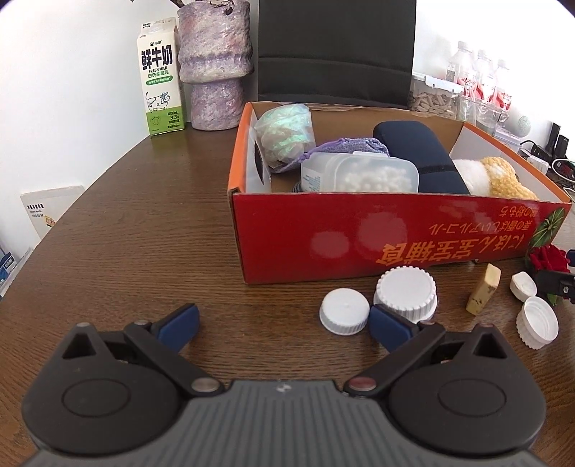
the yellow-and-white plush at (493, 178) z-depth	21cm
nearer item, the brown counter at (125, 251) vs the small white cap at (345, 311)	the small white cap
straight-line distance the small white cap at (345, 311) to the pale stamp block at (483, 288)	10cm
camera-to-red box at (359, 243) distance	16cm
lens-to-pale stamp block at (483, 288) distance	14cm
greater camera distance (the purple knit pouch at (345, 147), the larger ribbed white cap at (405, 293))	the purple knit pouch
